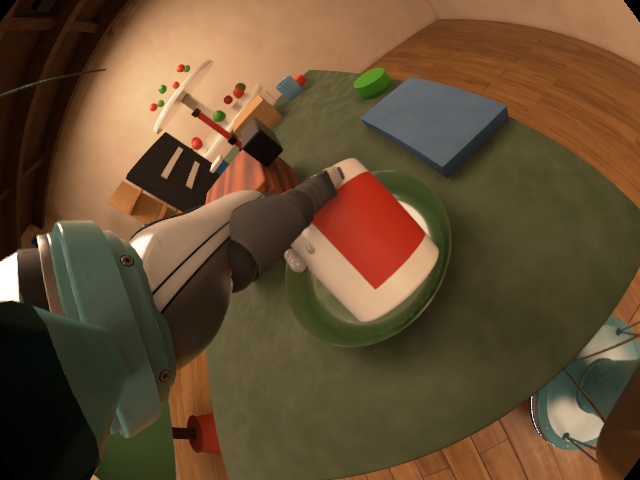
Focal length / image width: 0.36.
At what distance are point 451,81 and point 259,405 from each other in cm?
239.1

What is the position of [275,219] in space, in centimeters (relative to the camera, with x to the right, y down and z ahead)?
(-1.8, -0.9, 9.5)

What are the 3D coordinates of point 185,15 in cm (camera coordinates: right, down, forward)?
(-152.4, -254.5, 142.8)

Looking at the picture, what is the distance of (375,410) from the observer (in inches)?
9.52

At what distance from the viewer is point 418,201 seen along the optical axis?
1.008ft

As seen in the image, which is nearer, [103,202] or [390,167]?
[390,167]

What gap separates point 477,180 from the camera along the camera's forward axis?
0.284 meters

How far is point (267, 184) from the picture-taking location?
1.257 ft

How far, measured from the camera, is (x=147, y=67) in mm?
1669

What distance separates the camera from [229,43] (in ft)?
6.177

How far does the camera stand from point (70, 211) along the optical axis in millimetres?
2214

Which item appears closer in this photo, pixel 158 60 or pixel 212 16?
pixel 212 16

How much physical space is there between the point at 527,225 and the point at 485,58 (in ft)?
7.733

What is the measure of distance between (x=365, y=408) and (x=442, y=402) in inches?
4.09

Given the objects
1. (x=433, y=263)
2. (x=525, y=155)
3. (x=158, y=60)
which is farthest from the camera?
(x=158, y=60)

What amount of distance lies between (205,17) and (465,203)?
10.365 feet

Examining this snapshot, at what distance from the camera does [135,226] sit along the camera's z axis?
293.8cm

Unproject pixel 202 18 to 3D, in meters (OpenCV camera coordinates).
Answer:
(-1.334, -2.515, 1.540)

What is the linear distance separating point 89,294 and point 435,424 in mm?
315

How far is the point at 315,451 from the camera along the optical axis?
0.831 feet

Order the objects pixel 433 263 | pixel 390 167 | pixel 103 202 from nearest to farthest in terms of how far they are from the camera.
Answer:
pixel 433 263 < pixel 390 167 < pixel 103 202

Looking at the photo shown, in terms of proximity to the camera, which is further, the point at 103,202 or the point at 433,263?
the point at 103,202

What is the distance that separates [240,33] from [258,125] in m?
2.719
